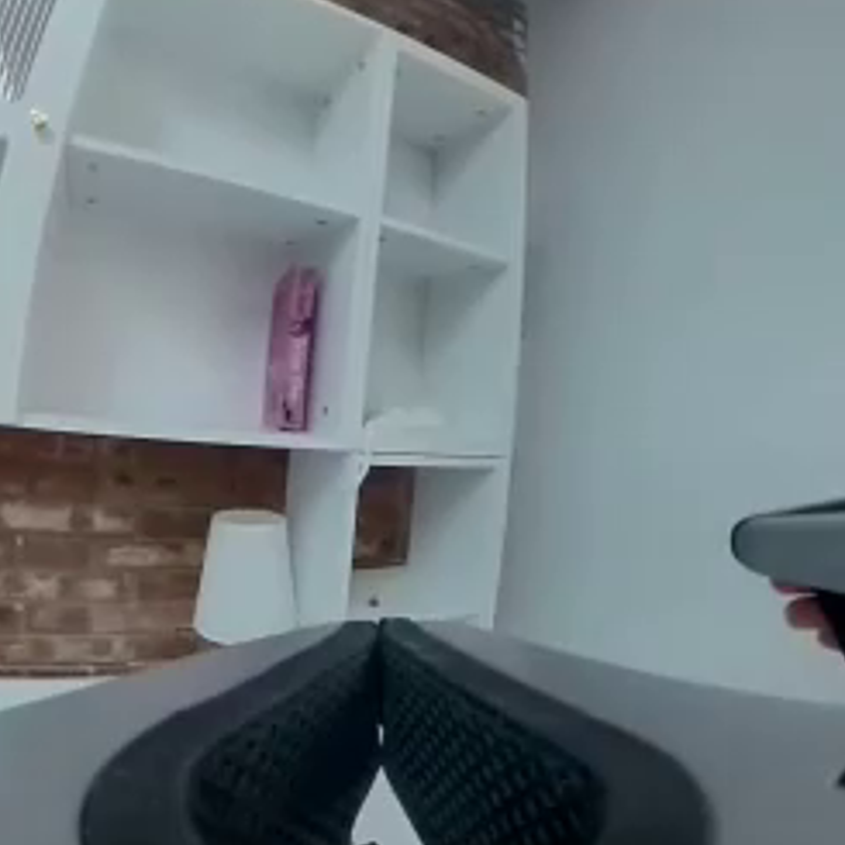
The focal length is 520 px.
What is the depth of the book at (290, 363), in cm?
75.6
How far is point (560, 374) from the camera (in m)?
1.167
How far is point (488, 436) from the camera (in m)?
0.850
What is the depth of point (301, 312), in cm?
74.1
